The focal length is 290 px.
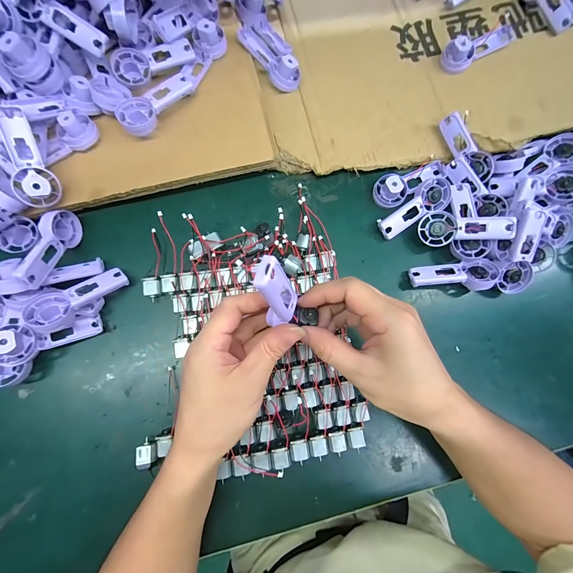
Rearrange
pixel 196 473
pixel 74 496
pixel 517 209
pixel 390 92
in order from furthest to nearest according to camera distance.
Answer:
pixel 390 92 → pixel 517 209 → pixel 74 496 → pixel 196 473

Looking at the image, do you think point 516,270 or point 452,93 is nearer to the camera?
point 516,270

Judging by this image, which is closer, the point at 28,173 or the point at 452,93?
the point at 28,173

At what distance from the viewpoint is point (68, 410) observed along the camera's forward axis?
308mm

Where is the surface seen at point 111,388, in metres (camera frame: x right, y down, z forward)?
(-0.186, 0.109, 0.310)

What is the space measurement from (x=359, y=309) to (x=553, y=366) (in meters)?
0.308

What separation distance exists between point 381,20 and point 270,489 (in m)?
0.618

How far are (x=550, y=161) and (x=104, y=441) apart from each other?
58.8cm

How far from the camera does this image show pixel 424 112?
383 millimetres

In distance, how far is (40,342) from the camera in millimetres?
293

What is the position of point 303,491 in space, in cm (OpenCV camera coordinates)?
(1.7, 21.1, 30.0)

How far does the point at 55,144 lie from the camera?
12.95 inches

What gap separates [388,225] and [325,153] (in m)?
0.120

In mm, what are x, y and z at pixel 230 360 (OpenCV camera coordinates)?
(-42, 56, 218)

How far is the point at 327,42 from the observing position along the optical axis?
39.4 centimetres

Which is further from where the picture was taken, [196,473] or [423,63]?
[423,63]

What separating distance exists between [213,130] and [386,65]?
0.255m

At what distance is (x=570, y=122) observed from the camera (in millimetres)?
368

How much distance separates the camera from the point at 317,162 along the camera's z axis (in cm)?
35.9

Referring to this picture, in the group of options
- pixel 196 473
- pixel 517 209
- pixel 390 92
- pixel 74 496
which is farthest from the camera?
pixel 390 92

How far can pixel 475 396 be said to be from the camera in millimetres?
327

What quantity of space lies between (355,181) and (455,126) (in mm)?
134

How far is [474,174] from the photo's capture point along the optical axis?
1.132 ft
